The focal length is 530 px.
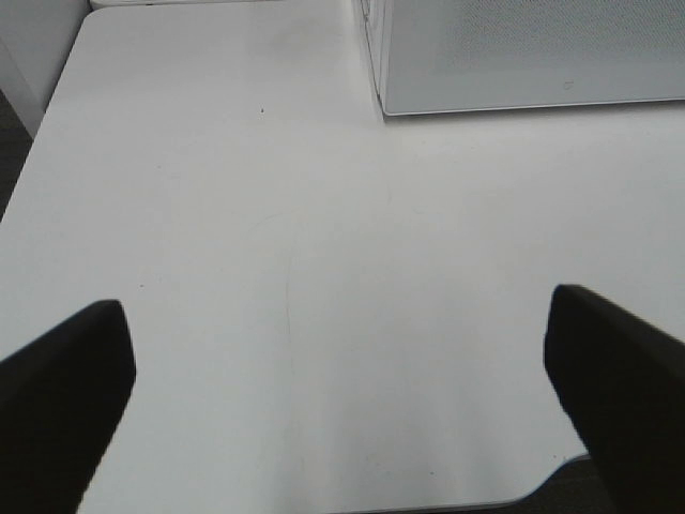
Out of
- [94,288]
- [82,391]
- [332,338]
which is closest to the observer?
[82,391]

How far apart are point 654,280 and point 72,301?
17.62 inches

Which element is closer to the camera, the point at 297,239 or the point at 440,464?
the point at 440,464

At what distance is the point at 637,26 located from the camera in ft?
1.524

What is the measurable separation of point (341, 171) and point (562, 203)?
7.76 inches

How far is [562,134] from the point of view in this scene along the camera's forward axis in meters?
0.520

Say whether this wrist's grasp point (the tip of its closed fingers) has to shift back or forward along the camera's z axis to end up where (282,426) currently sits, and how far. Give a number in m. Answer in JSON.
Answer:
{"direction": "forward", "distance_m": 0.223}

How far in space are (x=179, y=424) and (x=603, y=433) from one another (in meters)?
0.301

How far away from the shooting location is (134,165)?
0.507 m

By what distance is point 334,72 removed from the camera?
0.599 m

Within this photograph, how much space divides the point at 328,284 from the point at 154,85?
334 mm

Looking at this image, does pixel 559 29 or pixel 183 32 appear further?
pixel 183 32

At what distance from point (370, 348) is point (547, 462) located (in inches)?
5.14

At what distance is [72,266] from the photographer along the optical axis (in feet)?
1.414

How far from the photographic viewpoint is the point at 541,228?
1.462 ft

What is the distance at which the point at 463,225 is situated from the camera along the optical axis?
45.0 cm

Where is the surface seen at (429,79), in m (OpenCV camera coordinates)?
(0.083, -0.143, 0.493)

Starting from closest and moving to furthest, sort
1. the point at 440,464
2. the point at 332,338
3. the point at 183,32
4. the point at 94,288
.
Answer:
the point at 440,464 → the point at 332,338 → the point at 94,288 → the point at 183,32

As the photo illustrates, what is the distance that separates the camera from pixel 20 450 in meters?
0.081

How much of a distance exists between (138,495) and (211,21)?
0.555m

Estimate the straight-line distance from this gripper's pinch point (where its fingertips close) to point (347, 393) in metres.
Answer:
0.248

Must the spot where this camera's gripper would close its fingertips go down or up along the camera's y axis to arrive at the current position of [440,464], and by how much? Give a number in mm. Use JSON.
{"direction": "down", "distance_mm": 110}

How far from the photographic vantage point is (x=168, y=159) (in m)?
0.512

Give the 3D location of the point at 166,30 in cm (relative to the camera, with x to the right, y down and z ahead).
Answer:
(-21.7, -25.3, 66.4)

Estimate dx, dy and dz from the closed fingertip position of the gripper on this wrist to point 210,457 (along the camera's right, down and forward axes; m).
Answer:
(-0.081, 0.108, 0.212)

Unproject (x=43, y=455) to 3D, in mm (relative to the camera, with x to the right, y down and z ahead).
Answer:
(-49, 36, 87)

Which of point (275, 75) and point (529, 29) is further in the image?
point (275, 75)
